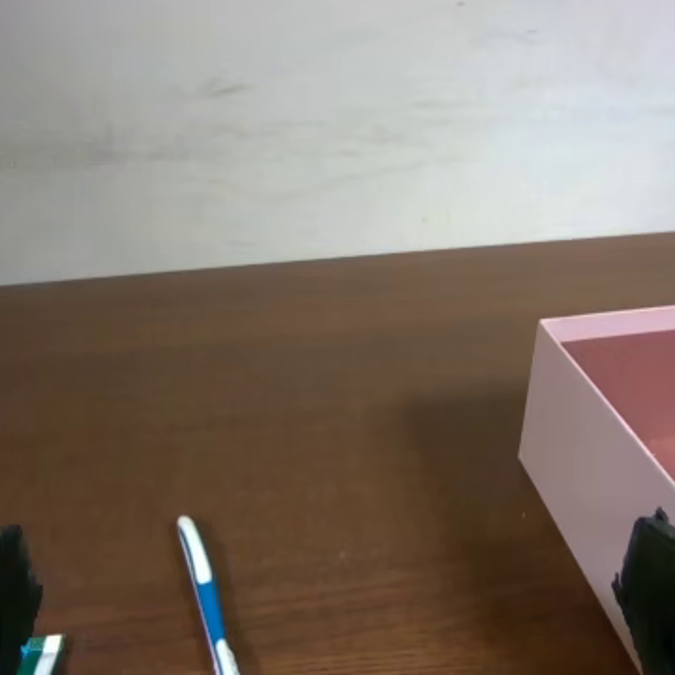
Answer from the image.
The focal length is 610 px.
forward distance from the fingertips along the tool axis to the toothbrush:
160 mm.
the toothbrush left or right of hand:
Left.
